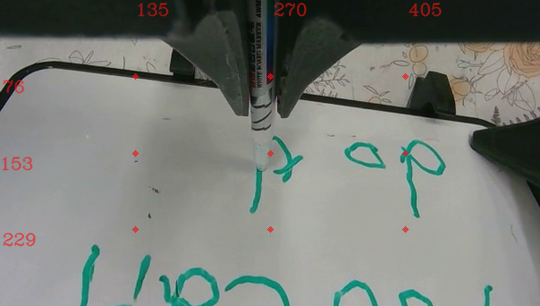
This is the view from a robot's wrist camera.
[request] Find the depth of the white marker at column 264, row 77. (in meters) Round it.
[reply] 0.13 m from the camera.
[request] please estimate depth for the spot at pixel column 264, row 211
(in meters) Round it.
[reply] I'd estimate 0.19 m.
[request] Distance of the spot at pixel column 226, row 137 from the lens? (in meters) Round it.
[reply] Its depth is about 0.21 m.
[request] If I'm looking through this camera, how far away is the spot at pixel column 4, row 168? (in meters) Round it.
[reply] Depth: 0.18 m.
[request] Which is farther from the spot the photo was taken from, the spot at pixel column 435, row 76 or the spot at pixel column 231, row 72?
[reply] That's the spot at pixel column 435, row 76.
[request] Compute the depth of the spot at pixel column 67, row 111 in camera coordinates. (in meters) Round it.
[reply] The spot at pixel column 67, row 111 sits about 0.20 m away.
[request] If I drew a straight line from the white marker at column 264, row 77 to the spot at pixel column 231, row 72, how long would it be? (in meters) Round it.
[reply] I get 0.03 m.
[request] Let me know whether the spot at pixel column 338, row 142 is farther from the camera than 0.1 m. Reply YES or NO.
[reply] YES.
